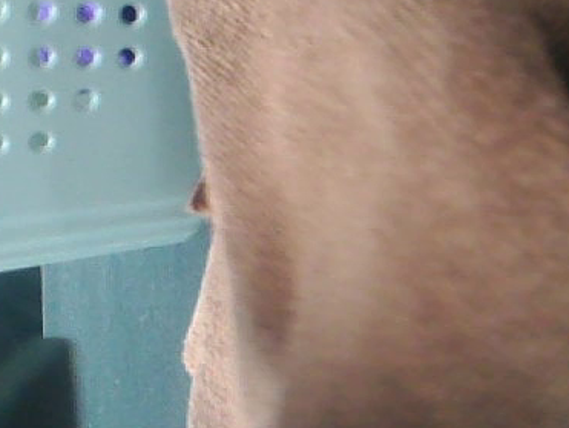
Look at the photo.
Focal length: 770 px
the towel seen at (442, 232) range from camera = 4.3 inches.
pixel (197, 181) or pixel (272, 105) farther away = Pixel (197, 181).
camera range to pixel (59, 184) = 7.2 inches.
